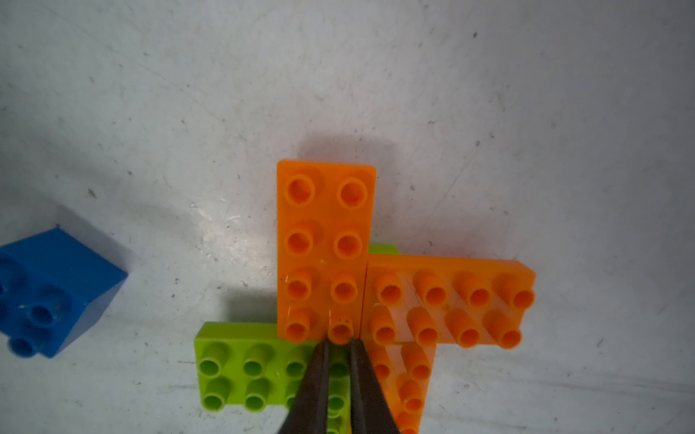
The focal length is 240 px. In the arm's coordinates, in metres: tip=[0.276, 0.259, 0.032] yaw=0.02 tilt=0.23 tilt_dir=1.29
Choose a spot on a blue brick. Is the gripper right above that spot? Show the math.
Blue brick: at (61, 284)
Where the gripper would land: (340, 321)
Error right in the picture ~ -0.097 m
Error up in the picture ~ 0.031 m
Picture right, in the arm's axes = (cos(yaw), sin(yaw)) = (cos(0.02), sin(0.02)) = (1.000, 0.020)
Picture up, in the arm's axes = (-sin(yaw), cos(yaw)) = (-0.020, 1.000)
Move = error right * picture right + error up * picture up = -0.097 * (1.000, 0.020) + 0.031 * (-0.020, 1.000) = (-0.098, 0.029) m
New position = tip + move = (0.276, 0.259) + (-0.098, 0.029) = (0.178, 0.288) m
Length of the move = sqrt((-0.098)**2 + 0.029**2) = 0.102 m
Lined up (within 0.02 m)? 0.102 >= 0.02, so no
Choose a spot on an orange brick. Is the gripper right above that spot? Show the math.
Orange brick: at (324, 193)
Where the gripper would land: (340, 321)
Error right in the picture ~ -0.006 m
Error up in the picture ~ 0.061 m
Picture right, in the arm's axes = (cos(yaw), sin(yaw)) = (cos(0.02), sin(0.02)) = (1.000, 0.020)
Picture up, in the arm's axes = (-sin(yaw), cos(yaw)) = (-0.020, 1.000)
Move = error right * picture right + error up * picture up = -0.006 * (1.000, 0.020) + 0.061 * (-0.020, 1.000) = (-0.007, 0.061) m
New position = tip + move = (0.276, 0.259) + (-0.007, 0.061) = (0.269, 0.320) m
Length of the move = sqrt((-0.007)**2 + 0.061**2) = 0.061 m
Lined up (within 0.02 m)? 0.061 >= 0.02, so no
